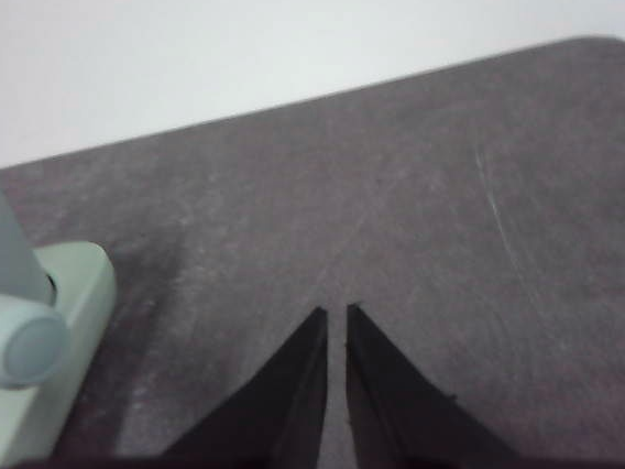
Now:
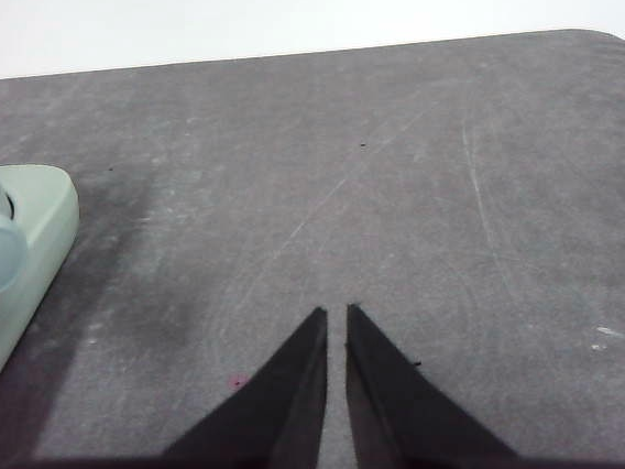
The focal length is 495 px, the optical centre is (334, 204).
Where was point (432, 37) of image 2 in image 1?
[437, 65]
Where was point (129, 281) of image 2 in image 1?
[167, 343]
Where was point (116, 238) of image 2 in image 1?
[152, 302]
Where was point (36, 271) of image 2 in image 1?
[81, 344]
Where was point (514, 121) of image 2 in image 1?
[526, 138]
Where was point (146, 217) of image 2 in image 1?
[179, 278]
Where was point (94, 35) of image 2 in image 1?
[116, 109]
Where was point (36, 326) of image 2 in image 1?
[85, 397]
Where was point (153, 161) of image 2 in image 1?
[181, 222]
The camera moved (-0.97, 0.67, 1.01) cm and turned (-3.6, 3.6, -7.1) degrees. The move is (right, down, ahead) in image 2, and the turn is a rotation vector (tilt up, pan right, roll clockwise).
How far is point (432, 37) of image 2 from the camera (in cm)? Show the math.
Same point in image 1: (437, 65)
Lens distortion: small
Without the rotation = (437, 65) rotated by (3.6, -3.6, 7.1) degrees = (425, 45)
Shift in y = 45 − 37 = 8 px, too small to triangulate
Depth by eye ≈ 70.3 cm
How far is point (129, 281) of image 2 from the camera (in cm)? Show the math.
Same point in image 1: (167, 343)
Lens distortion: small
Without the rotation = (167, 343) rotated by (3.6, -3.6, 7.1) degrees = (120, 289)
Shift in x = 120 − 129 = -9 px, too small to triangulate
Depth by eye ≈ 31.8 cm
